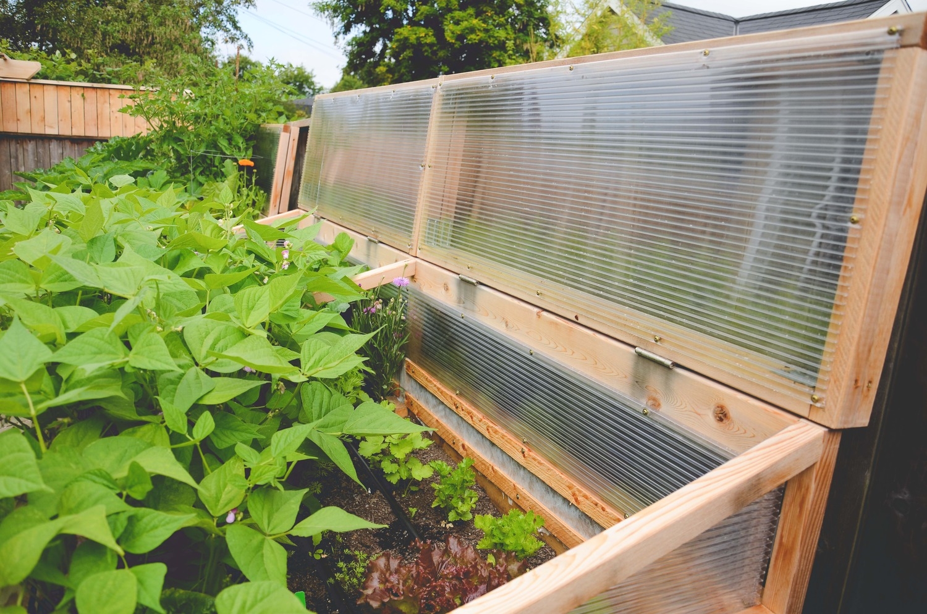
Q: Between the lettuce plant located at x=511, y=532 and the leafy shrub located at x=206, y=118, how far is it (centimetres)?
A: Somewhere around 417.3 cm.
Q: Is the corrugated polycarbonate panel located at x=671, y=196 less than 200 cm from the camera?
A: Yes.
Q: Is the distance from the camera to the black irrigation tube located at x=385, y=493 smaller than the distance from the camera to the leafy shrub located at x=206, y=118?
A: Yes.
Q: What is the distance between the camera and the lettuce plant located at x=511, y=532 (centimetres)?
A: 162.6 cm, roughly.
